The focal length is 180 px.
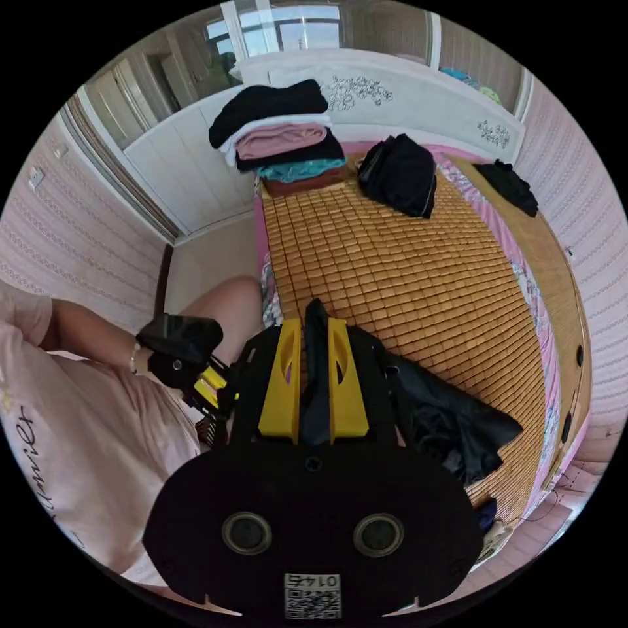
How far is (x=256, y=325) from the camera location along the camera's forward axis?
439 mm

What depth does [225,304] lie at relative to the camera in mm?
398

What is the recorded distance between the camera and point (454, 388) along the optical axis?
34.1 cm

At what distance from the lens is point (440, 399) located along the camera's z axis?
329mm

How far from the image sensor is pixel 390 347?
1.263 ft
